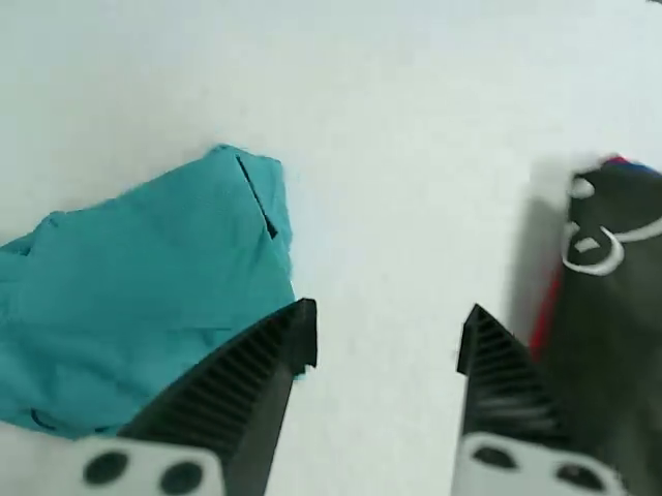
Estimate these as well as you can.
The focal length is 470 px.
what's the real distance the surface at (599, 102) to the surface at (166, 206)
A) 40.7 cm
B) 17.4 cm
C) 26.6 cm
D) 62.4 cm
C)
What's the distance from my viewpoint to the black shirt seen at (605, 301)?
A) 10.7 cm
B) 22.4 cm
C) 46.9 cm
B)
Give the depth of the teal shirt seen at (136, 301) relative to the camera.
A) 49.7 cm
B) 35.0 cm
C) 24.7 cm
C)
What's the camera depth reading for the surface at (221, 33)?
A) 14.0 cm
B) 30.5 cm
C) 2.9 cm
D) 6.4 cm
B)
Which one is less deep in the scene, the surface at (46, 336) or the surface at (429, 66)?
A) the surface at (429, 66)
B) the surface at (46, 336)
B)
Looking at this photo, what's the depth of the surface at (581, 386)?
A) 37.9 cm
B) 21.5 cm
B)
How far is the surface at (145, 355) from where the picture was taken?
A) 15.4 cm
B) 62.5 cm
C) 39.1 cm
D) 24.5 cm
D)
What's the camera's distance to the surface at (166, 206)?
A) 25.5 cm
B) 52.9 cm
A)
